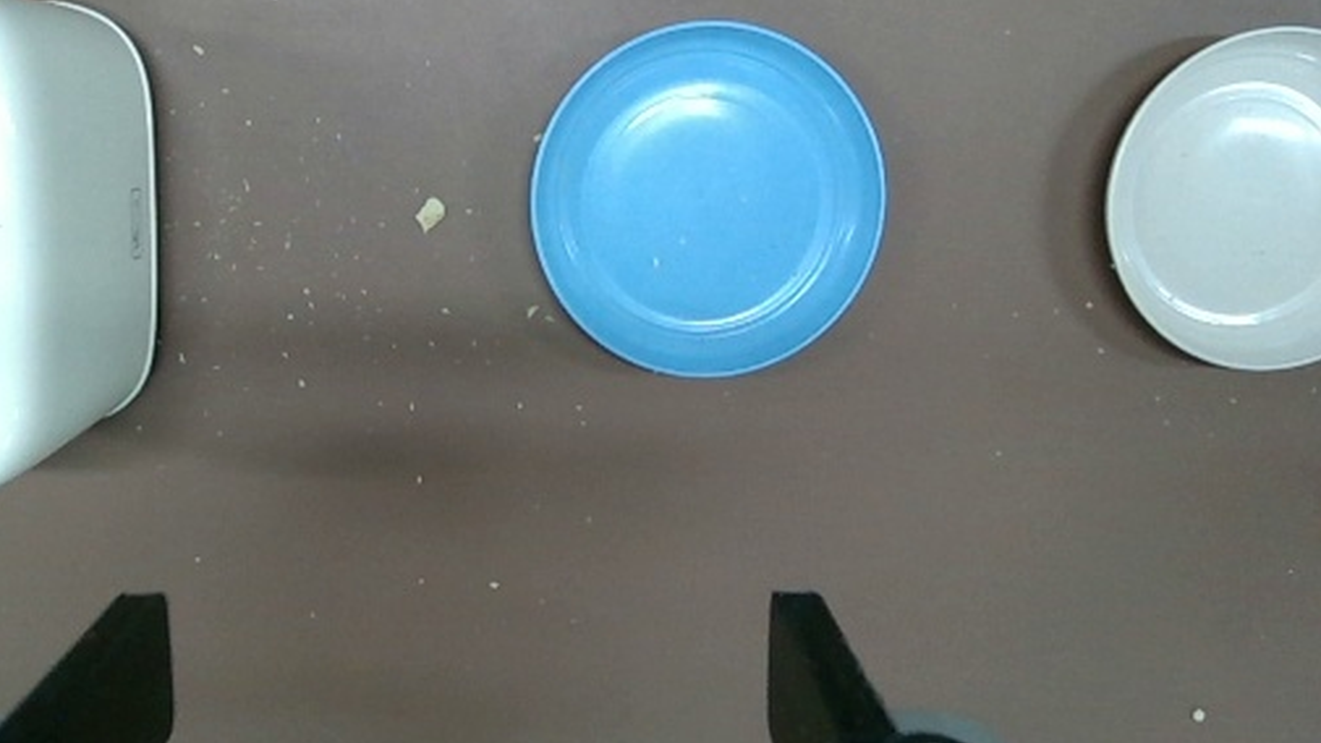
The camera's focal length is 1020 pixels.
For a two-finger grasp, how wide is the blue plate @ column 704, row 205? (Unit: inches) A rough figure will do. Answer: 8 inches.
